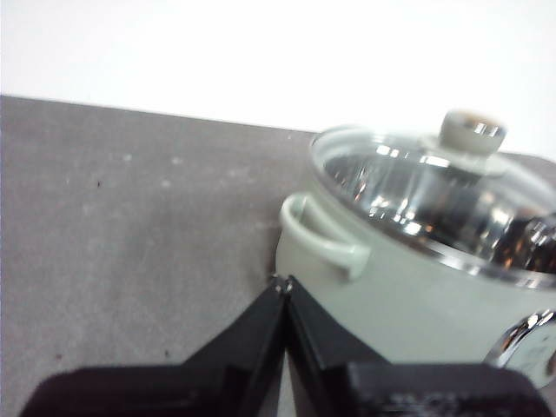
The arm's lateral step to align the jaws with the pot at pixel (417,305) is 8 centimeters right.
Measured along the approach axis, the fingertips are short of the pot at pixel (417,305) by 9 centimeters.
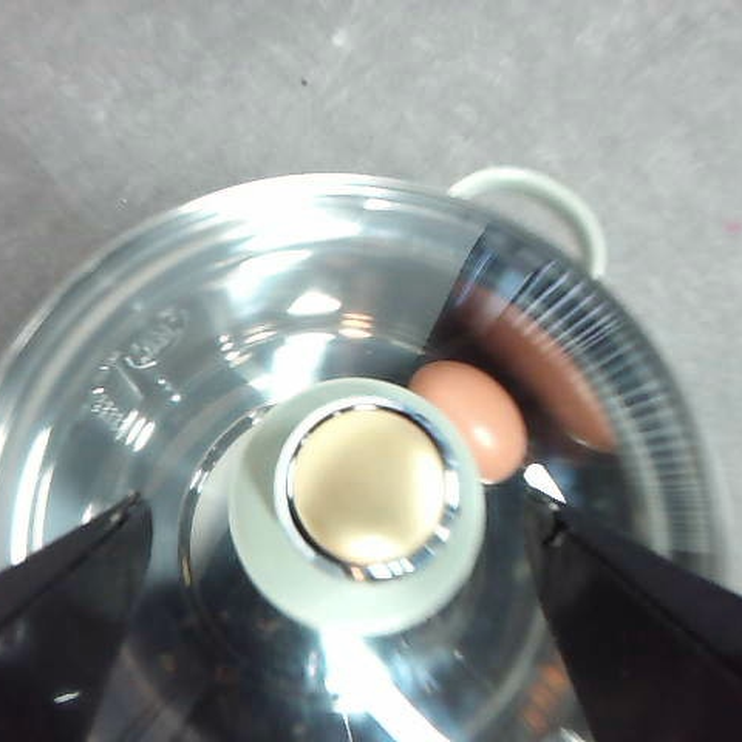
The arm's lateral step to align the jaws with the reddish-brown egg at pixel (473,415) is 6 centimeters right.
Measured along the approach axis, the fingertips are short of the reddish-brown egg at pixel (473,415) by 15 centimeters.
